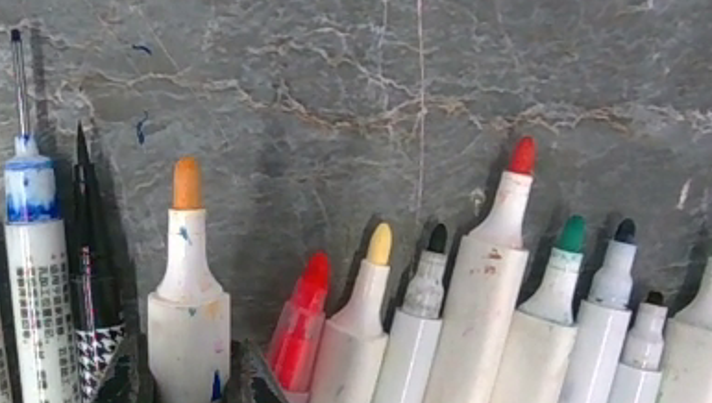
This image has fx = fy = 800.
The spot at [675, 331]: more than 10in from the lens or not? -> No
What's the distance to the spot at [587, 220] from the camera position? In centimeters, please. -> 16.5cm
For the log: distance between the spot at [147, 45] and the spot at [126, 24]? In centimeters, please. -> 0.5cm
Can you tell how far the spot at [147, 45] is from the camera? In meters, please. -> 0.148m
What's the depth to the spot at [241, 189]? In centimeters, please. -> 15.4cm
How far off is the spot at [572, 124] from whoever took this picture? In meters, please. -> 0.163m
